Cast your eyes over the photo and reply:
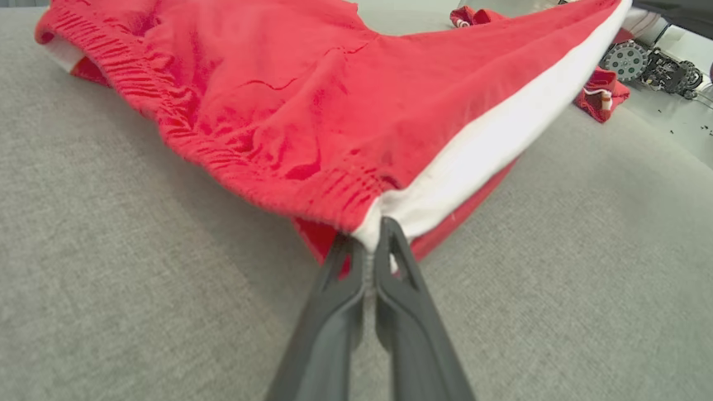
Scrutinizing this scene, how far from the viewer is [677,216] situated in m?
0.306

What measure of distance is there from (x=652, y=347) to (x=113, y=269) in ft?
0.768

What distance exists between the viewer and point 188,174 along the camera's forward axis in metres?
0.162

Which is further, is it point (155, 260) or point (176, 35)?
point (176, 35)

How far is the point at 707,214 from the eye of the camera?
1.098 ft

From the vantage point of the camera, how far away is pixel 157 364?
108 millimetres

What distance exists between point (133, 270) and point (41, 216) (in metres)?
0.037

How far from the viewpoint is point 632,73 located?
204.9 centimetres

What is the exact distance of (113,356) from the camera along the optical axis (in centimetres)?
10.6

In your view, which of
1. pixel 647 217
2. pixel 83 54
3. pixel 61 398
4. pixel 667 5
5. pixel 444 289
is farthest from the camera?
pixel 647 217

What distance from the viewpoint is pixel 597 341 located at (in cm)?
17.6

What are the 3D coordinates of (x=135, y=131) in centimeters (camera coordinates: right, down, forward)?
(-9.5, -3.0, 17.2)

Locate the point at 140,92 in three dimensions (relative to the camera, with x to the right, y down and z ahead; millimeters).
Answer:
(-87, -44, 163)

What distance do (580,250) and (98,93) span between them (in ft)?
0.838

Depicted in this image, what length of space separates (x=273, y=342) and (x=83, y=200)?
8.3 centimetres

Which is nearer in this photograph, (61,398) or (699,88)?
(61,398)

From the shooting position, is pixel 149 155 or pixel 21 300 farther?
pixel 149 155

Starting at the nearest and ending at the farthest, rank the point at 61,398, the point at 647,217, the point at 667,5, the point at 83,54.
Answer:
1. the point at 61,398
2. the point at 83,54
3. the point at 667,5
4. the point at 647,217

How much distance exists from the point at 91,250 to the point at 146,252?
1.6 cm

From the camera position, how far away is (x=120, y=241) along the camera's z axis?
13.1cm

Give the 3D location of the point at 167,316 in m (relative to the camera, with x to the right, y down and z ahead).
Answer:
(-0.056, 0.034, 0.118)

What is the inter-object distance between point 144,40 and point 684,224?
0.380 m

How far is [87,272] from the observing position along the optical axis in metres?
0.120
